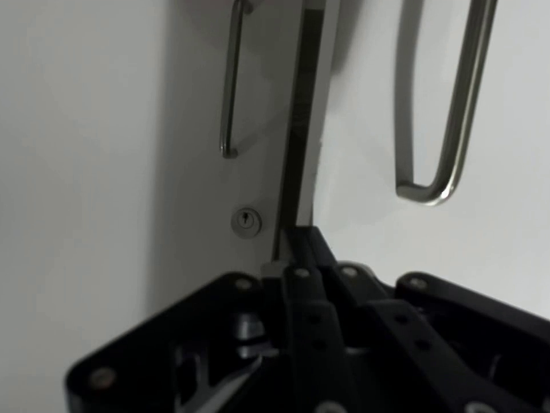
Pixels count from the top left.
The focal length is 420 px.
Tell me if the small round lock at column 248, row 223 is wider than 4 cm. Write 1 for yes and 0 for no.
0
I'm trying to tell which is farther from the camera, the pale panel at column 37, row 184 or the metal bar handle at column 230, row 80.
the pale panel
